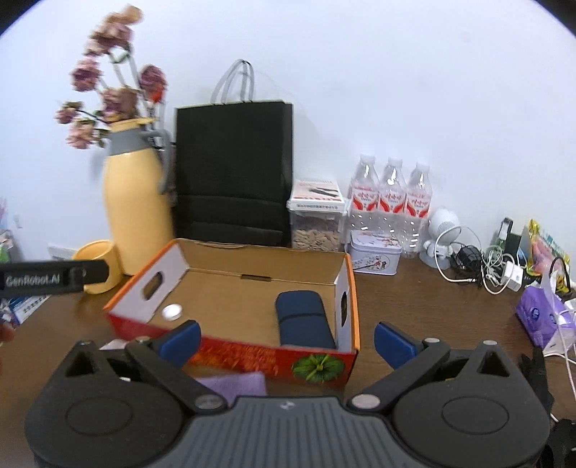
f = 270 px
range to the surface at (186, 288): 46.6 centimetres.
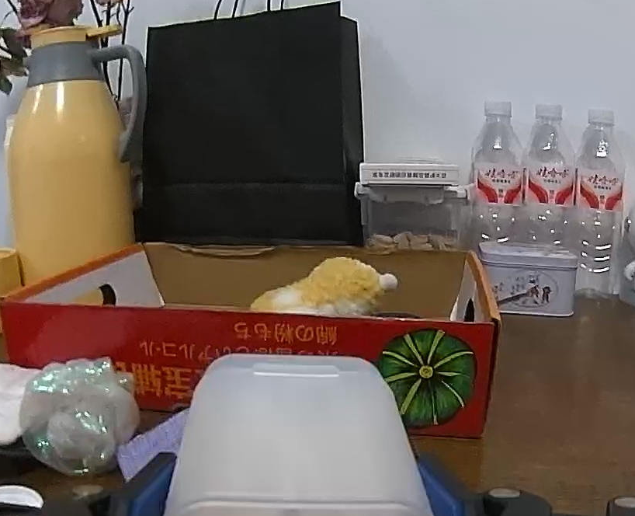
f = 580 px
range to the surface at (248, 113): 63.8 centimetres.
